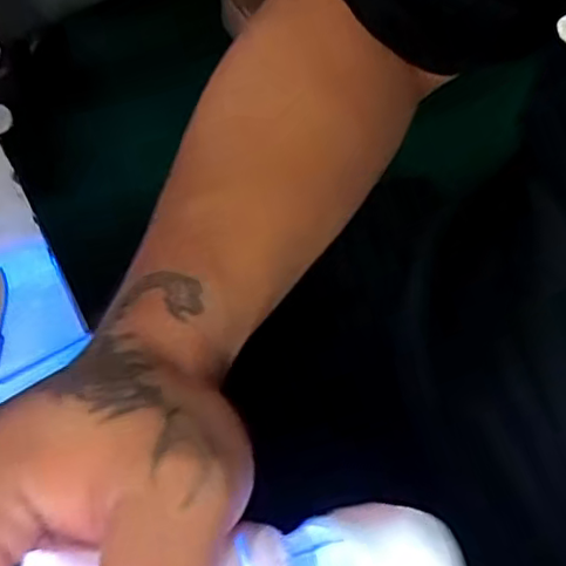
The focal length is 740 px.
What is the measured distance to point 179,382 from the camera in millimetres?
218

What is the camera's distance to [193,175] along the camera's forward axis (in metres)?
0.293

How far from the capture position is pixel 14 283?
435 millimetres

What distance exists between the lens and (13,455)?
0.182 metres

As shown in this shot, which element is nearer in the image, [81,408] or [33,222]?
[81,408]

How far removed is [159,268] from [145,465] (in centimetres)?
8.9

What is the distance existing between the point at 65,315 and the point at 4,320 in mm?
36

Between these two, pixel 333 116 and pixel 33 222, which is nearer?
pixel 333 116

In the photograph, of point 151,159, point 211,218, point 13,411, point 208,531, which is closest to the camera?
point 208,531

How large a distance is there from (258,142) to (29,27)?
1.109 meters

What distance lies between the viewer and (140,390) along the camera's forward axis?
0.204 metres

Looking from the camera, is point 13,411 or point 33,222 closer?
point 13,411

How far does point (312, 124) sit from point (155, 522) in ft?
0.654

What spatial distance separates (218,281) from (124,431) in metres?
0.080

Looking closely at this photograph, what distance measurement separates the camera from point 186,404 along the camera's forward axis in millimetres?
206

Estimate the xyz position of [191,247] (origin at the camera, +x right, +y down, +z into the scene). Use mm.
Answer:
(-33, -12, 260)

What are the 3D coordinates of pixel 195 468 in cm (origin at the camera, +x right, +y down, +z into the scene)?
(-2.2, 4.5, 18.0)

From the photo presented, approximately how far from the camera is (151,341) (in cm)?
23.3

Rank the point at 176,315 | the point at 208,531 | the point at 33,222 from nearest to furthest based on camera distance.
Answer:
the point at 208,531 → the point at 176,315 → the point at 33,222

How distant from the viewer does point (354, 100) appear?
0.337 meters

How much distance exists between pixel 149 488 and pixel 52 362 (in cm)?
26.8

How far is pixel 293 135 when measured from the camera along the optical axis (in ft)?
1.038

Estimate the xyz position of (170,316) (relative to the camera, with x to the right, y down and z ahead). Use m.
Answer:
(-0.037, 0.011, 0.240)
